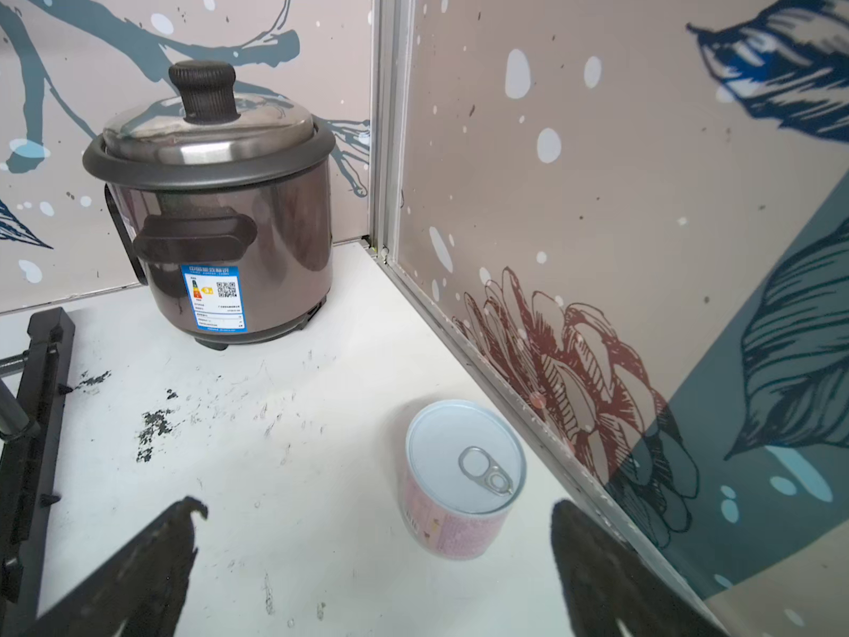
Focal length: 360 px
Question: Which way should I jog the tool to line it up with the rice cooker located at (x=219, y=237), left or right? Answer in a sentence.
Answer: For alignment with the rice cooker located at (x=219, y=237), the direction of travel is left.

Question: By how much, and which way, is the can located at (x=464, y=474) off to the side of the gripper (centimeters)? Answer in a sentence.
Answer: I need to move sideways to line up with the can located at (x=464, y=474), and the move is 5.5 centimeters to the right.

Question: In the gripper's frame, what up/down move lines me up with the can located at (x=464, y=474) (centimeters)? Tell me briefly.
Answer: Move the gripper 9.0 centimeters down.

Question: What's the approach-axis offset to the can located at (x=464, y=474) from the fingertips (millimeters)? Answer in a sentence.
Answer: The gripper's remaining advance to be level with the can located at (x=464, y=474) is 92 millimeters.

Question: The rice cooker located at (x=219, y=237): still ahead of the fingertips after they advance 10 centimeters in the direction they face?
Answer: Yes

